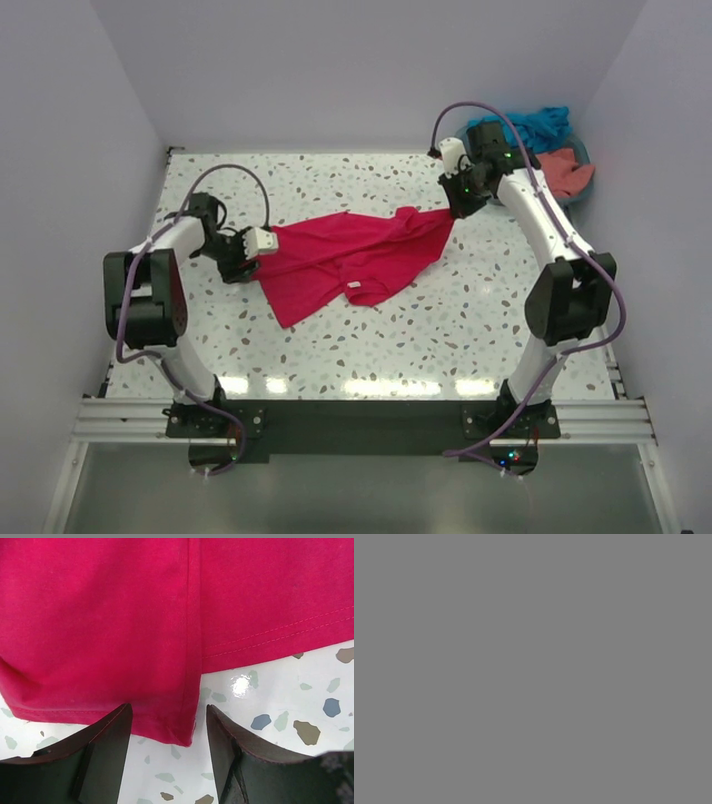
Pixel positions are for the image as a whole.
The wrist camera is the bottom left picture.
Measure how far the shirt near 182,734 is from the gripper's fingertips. 2.7 cm.
